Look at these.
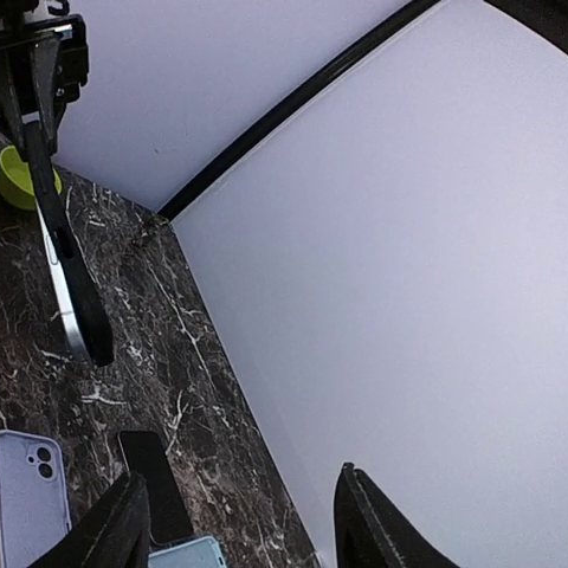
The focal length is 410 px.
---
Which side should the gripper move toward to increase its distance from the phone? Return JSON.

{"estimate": "right"}

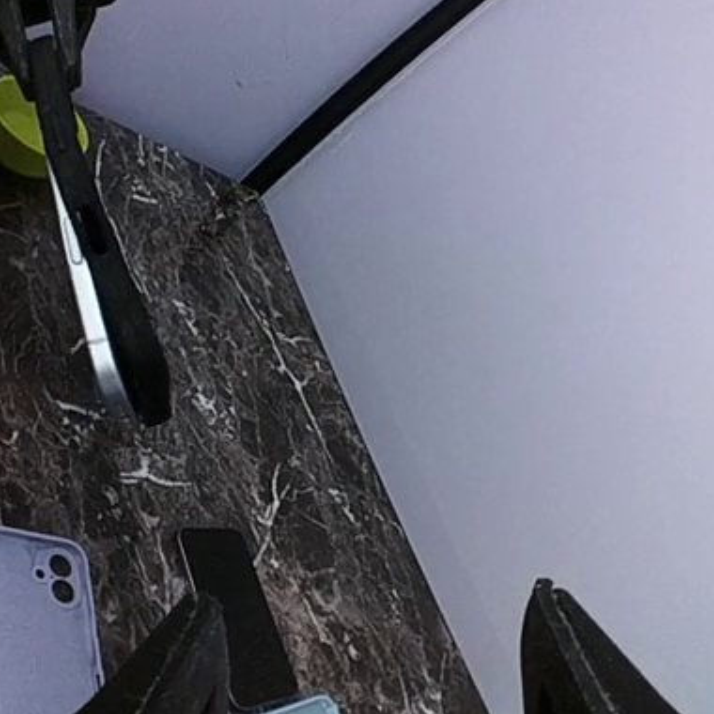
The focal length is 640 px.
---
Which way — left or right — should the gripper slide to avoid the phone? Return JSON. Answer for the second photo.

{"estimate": "right"}

